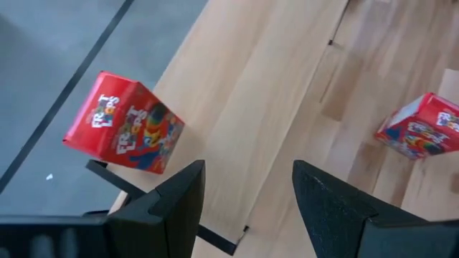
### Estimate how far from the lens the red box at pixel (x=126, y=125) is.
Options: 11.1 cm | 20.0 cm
20.0 cm

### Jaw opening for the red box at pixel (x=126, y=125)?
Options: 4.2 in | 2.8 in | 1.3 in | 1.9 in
2.8 in

